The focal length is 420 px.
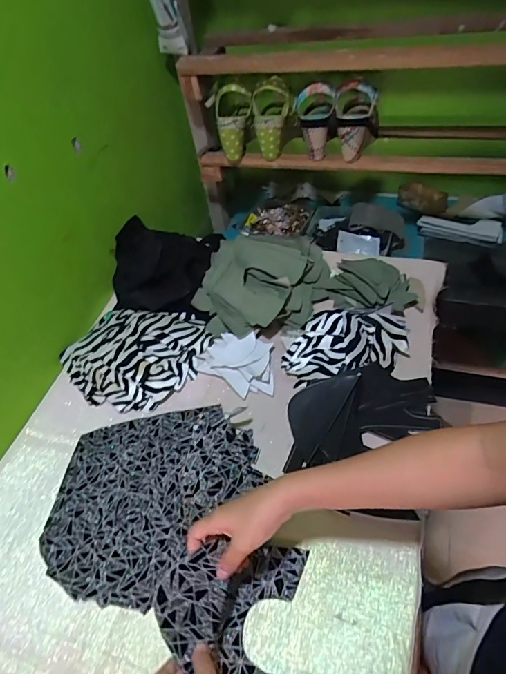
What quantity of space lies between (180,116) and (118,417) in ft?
2.469

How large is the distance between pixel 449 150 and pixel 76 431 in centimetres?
103.4

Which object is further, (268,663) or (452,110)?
(452,110)

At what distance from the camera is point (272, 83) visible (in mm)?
883

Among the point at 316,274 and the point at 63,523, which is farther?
the point at 316,274

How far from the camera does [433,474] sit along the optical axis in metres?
0.374

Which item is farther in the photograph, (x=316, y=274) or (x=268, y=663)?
(x=316, y=274)

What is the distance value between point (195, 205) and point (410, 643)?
1.021 metres

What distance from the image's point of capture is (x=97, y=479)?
0.580 metres

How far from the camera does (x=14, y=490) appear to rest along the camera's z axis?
0.607 meters

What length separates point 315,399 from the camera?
0.588 metres

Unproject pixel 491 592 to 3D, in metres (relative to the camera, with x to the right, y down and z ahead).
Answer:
(0.251, 0.270, 0.443)

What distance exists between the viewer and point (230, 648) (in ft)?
1.503

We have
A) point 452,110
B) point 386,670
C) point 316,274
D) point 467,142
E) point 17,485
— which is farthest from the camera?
point 452,110

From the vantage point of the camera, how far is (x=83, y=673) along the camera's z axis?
461mm

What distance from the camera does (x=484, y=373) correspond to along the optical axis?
4.166ft

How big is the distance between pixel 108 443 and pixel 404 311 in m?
0.534

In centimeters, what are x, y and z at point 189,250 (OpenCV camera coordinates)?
(-13.0, -17.8, 86.5)

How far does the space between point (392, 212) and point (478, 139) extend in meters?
0.245

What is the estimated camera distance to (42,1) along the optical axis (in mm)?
630

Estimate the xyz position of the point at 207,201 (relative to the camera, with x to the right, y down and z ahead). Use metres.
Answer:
(-0.124, -0.373, 1.156)

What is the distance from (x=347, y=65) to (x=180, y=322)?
1.882 ft

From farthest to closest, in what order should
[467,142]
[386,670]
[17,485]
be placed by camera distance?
[467,142]
[17,485]
[386,670]
